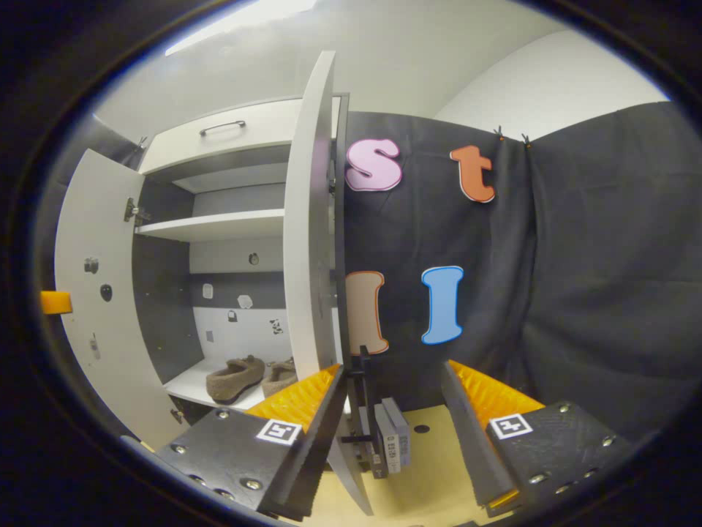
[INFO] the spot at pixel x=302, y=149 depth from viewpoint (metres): 0.132
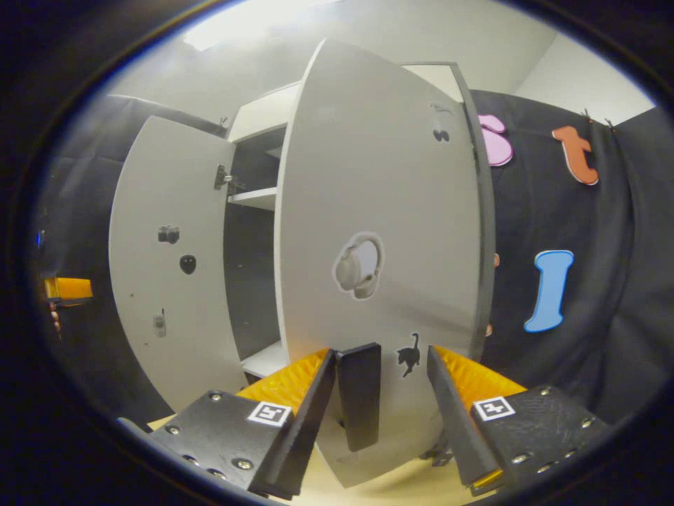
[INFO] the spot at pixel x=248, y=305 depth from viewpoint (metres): 0.548
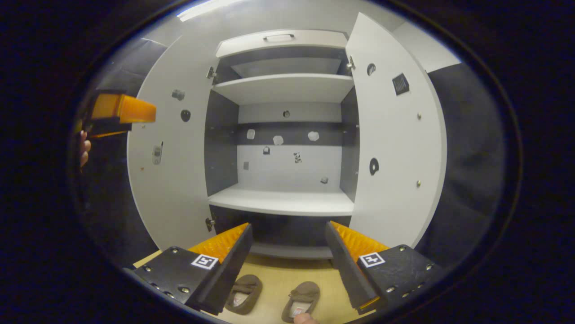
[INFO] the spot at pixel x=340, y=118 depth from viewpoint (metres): 0.630
